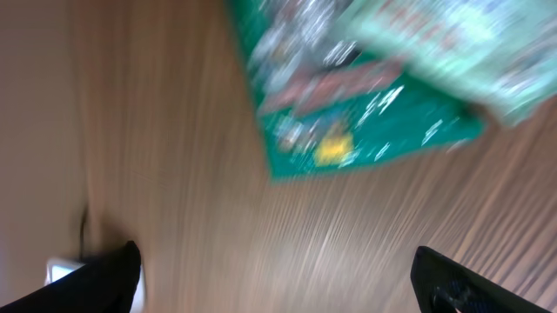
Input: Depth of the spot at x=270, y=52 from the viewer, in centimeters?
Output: About 19.7 centimeters from the camera.
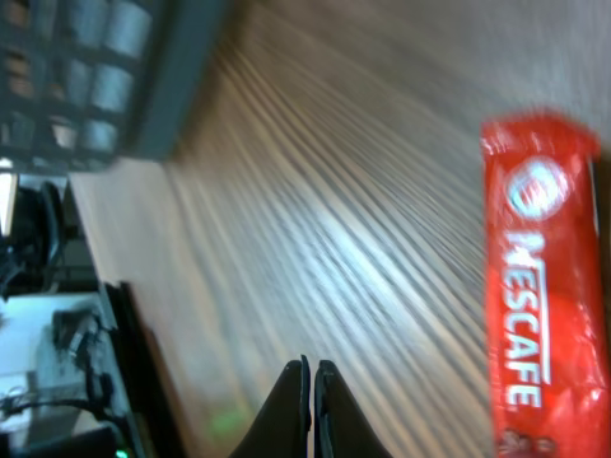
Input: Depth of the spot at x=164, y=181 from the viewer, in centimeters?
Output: About 30.8 centimeters from the camera.
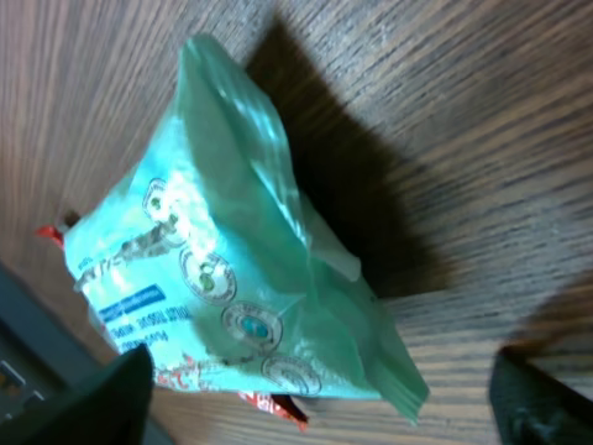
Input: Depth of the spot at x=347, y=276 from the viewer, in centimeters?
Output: About 8.0 centimeters from the camera.
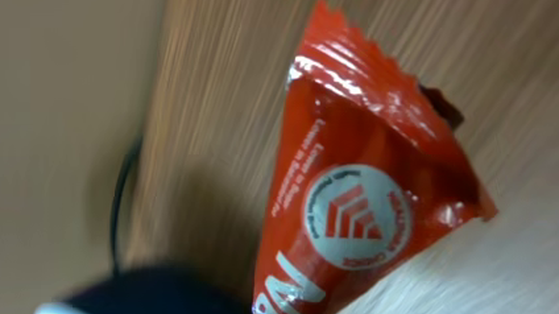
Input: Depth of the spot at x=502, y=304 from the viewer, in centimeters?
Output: About 15.5 centimeters from the camera.
